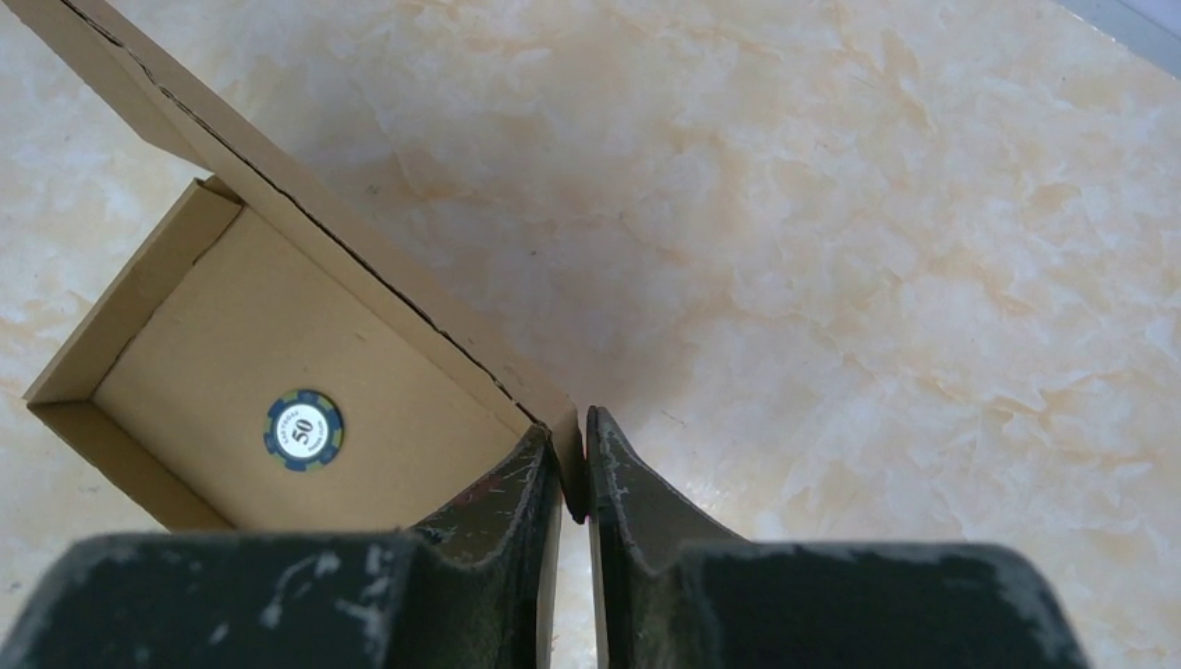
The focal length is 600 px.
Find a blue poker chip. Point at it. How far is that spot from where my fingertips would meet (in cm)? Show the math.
Where the fingertips would meet: pixel (574, 422), depth ≈ 14.9 cm
Blue poker chip: pixel (305, 425), depth ≈ 29.2 cm
Ahead = object depth − fingertip depth = 29.2 − 14.9 = 14.3 cm
Right of the fingertips ≈ -13.5 cm
Down from the fingertips ≈ 2.2 cm
Straight-line distance = √(ahead² + right² + down²) = √(14.3² + (-13.5)² + 2.2²) = 19.8 cm
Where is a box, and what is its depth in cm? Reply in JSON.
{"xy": [263, 303], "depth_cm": 29.1}
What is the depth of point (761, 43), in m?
0.293
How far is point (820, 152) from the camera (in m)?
0.291
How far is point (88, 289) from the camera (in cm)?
30.6
